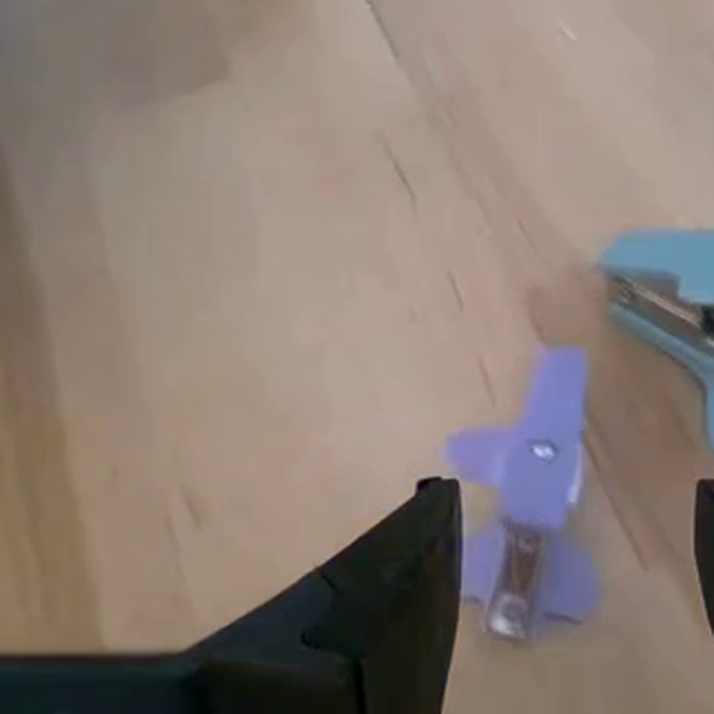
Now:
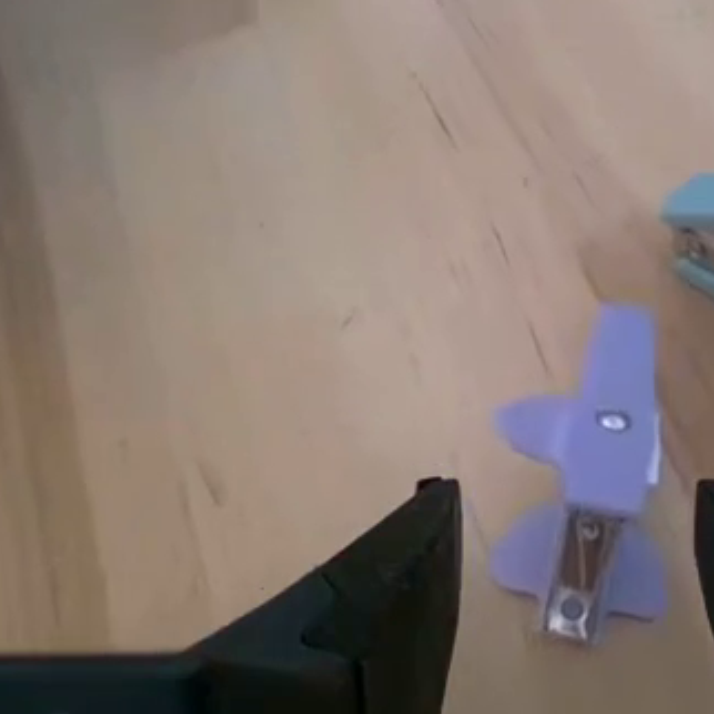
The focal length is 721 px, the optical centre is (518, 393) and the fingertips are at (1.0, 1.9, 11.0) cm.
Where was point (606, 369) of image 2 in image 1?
[543, 403]
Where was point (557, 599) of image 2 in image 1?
[499, 604]
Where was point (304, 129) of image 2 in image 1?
[278, 180]
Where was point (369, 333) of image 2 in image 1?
[334, 370]
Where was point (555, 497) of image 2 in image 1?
[494, 517]
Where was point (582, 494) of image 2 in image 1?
[516, 514]
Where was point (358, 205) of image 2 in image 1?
[326, 251]
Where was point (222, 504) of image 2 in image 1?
[204, 527]
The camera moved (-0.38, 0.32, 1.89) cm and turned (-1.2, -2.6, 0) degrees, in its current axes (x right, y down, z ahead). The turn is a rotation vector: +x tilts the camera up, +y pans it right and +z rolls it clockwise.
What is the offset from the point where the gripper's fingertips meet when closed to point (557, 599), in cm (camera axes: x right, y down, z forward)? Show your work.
Same point in image 1: (499, 604)
Lens distortion: small
With the camera's turn undone = (499, 604) rotated by (1.2, 2.6, 0) degrees = (532, 588)
Disparity in x = 532 − 557 = -25 px
Pixels from centre = 532 − 518 = 14 px
Depth = (focal length × move right − pixels from centre × move ahead) / disparity = (721 × (-0.38) − 14 × 1.89) / (-25) = (-273.98 − 26.46) / (-25) = -300.44 / (-25) = 12.0 cm
Right of the camera = (x − centre x) × depth / focal length = (557 − 518) × 12.0 / 721 = 0.6 cm
Down from the camera = (y − centre y) × depth / focal length = (599 − 393) × 12.0 / 721 = 3.4 cm
Offset = (right, down, depth) − fingertips = (0.6, 3.4, 12.0) − (1.0, 1.9, 11.0) = (-0.4, 1.5, 1.0) cm
Would the fingertips close on that exact spot? no
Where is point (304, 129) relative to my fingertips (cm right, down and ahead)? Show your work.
Same point in image 1: (278, 180)
Lens distortion: small
With the camera's turn undone = (278, 180) rotated by (1.2, 2.6, 0) degrees = (312, 167)
Disparity in y = 167 − 129 = 38 px
Pixels from centre = 167 − 393 = -226 px
Depth = (focal length × move down − pixels from centre × move ahead) / disparity = (721 × 0.32 − (-226) × 1.89) / 38 = (230.72 − (-427.14)) / 38 = 657.86 / 38 = 17.3 cm
Right of the camera = (x − centre x) × depth / focal length = (304 − 518) × 17.3 / 721 = -5.1 cm
Down from the camera = (y − centre y) × depth / focal length = (129 − 393) × 17.3 / 721 = -6.3 cm
Offset = (right, down, depth) − fingertips = (-5.1, -6.3, 17.3) − (1.0, 1.9, 11.0) = (-6.1, -8.2, 6.3) cm
Would the fingertips close on that exact spot? no
